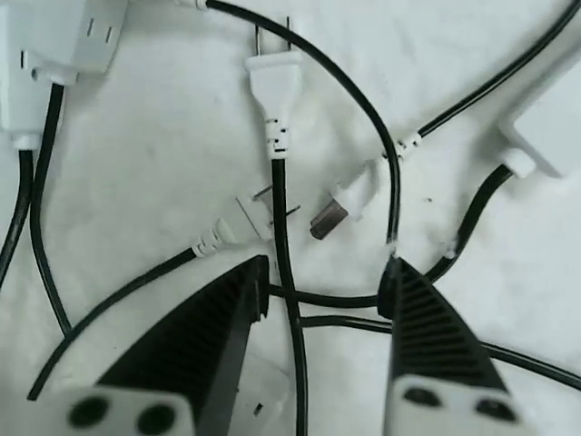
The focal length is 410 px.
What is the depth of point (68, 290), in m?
0.209
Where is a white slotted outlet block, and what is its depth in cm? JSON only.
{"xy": [59, 37], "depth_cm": 15.5}
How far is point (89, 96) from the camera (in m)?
0.186
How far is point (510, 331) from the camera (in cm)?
16.2
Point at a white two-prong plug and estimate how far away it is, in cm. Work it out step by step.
Position in the image: (274, 86)
Endpoints: (273, 54), (277, 159)
Size in pixels = sqrt((277 - 273)**2 + (159 - 54)**2) = 105 px
True size ~ 3.9 cm
Distance from the camera = focal length * true size / size in pixels = 410 * 3.9 / 105 = 15.2 cm
